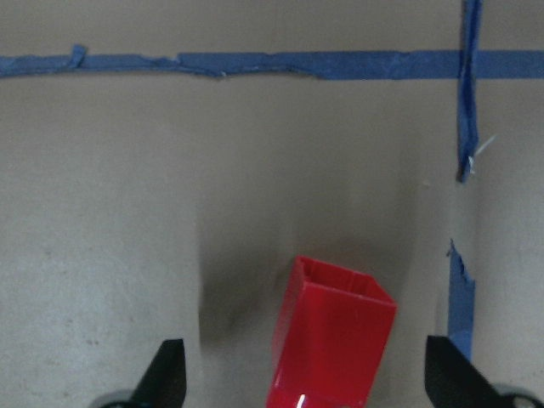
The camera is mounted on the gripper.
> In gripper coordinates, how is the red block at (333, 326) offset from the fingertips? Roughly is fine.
Right: 1 cm, up: 2 cm and back: 4 cm
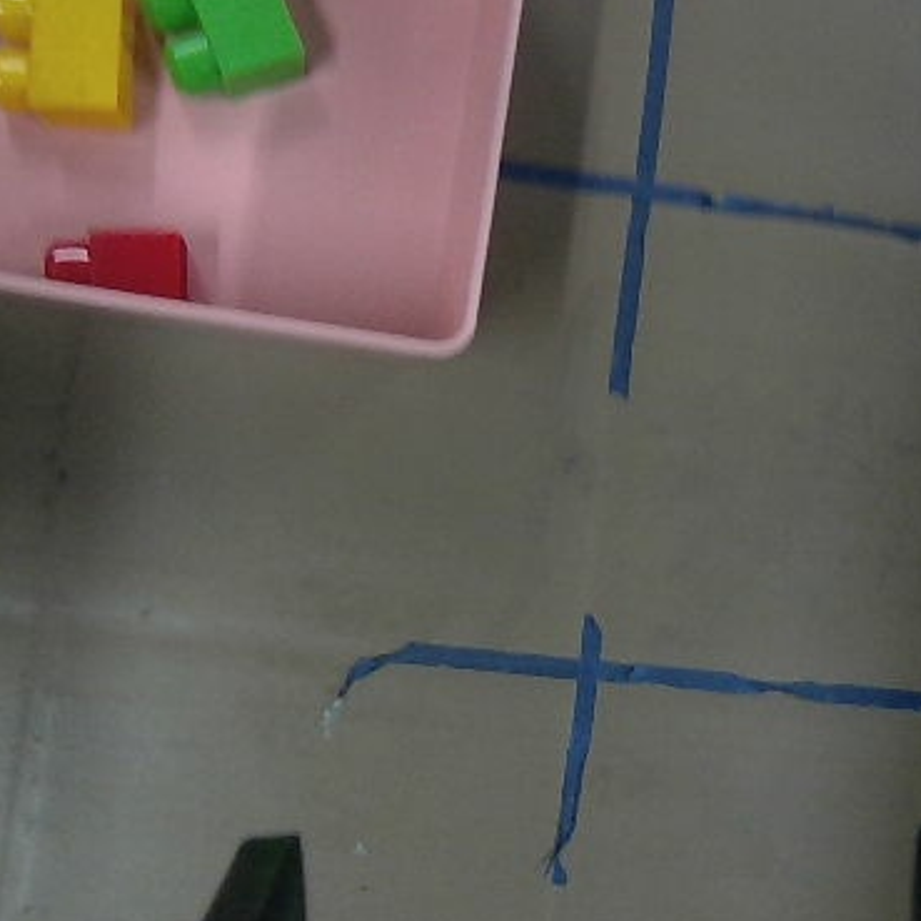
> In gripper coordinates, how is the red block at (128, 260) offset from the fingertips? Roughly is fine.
Left: 18 cm, up: 10 cm and forward: 36 cm
